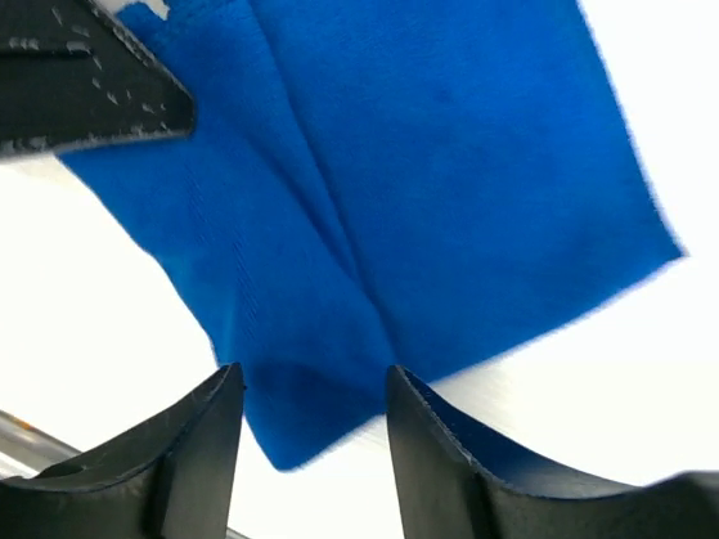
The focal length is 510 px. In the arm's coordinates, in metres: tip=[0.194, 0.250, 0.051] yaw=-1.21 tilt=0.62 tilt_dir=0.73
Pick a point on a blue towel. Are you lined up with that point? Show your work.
Blue towel: pixel (405, 185)
Spot straight below the gripper: (333, 345)
Gap right in the picture ≈ 0.022 m
Gap up in the picture ≈ 0.054 m
Picture right, in the arm's axes = (cos(yaw), sin(yaw)) = (cos(-1.21), sin(-1.21)) = (0.353, -0.936)
Picture up, in the arm's axes = (-sin(yaw), cos(yaw)) = (0.936, 0.353)
Move = gap right · picture right + gap up · picture up = 0.022 · (0.353, -0.936) + 0.054 · (0.936, 0.353) = (0.058, -0.002) m
Target = tip + move = (0.194, 0.250) + (0.058, -0.002) = (0.252, 0.248) m
Length of the move = √(0.058² + (-0.002)²) = 0.058 m
Lined up (within 0.02 m)? 0.058 ≥ 0.02, so no
